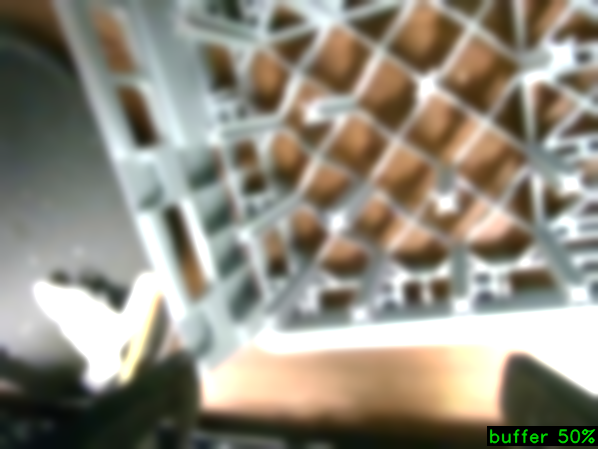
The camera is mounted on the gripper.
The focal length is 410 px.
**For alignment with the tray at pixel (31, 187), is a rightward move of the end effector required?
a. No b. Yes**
a.

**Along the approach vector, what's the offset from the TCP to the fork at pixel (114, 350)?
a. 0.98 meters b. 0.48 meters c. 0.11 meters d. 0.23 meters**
d.

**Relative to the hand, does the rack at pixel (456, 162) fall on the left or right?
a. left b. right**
b.

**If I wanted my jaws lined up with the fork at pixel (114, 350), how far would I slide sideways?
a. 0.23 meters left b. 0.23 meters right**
a.

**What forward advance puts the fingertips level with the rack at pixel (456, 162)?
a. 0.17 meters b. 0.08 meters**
a.

